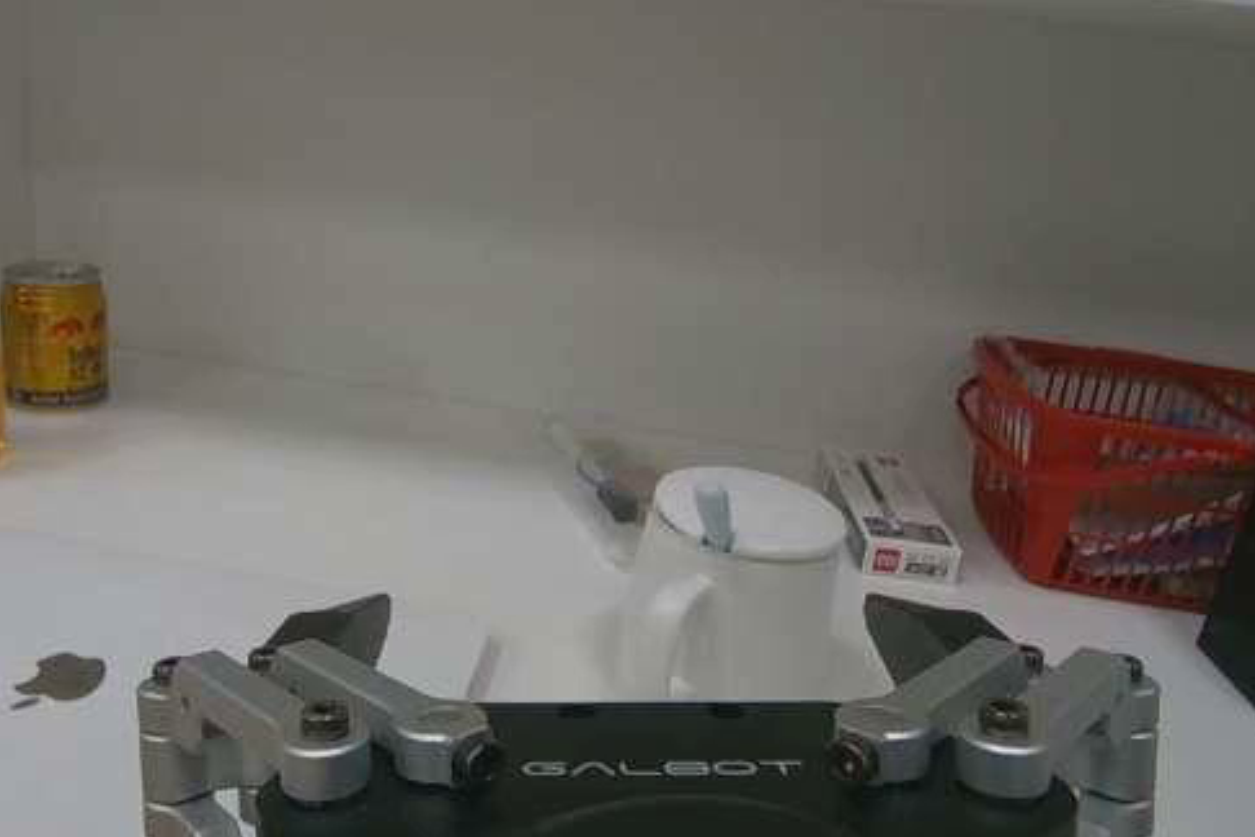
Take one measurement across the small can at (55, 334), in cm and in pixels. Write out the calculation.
Physical size ≈ 9.5 cm
Edges: (55, 262), (55, 406)
Size in the image = 406 − 262 = 144 px
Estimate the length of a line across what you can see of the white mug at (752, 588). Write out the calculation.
Physical size ≈ 8.5 cm
Edges: (632, 578), (833, 595)
Size in the image = √((833 − 632)² + (595 − 578)²) = 202 px
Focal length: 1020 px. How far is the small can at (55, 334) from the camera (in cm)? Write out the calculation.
Distance = focal length × physical size / size in the image = 1020 × 9.5 / 144 = 67.3 cm
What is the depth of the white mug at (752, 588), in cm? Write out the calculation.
Distance = focal length × physical size / size in the image = 1020 × 8.5 / 202 = 42.9 cm
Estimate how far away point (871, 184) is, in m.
0.712
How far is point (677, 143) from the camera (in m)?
0.718
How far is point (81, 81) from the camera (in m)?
0.750
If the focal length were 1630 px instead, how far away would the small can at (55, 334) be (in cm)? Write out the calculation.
Distance = focal length × physical size / size in the image = 1630 × 9.5 / 144 = 107.5 cm
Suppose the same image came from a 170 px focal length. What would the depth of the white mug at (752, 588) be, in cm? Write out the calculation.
Distance = focal length × physical size / size in the image = 170 × 8.5 / 202 = 7.2 cm
